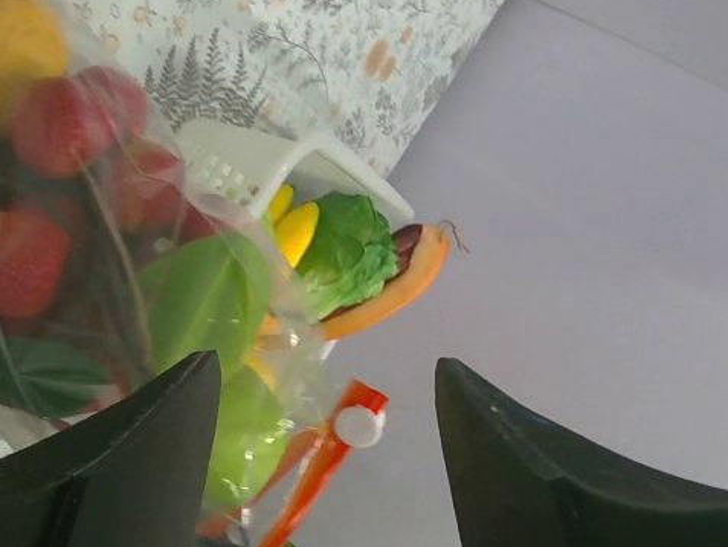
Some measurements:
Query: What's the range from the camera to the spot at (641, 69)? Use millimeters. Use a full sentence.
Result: From where the picture was taken, the spot at (641, 69) is about 833mm away.
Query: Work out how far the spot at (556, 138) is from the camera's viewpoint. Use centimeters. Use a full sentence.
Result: The z-distance from the camera to the spot at (556, 138) is 84.8cm.
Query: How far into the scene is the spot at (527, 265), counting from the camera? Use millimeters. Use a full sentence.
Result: The z-distance from the camera to the spot at (527, 265) is 839mm.
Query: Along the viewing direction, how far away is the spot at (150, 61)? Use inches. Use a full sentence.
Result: The estimated depth of the spot at (150, 61) from the camera is 14.1in.
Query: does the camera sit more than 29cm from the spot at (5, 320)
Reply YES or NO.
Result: NO
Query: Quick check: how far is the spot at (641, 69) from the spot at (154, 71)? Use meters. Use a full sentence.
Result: In the real scene, the spot at (641, 69) and the spot at (154, 71) are separated by 0.704m, point to point.
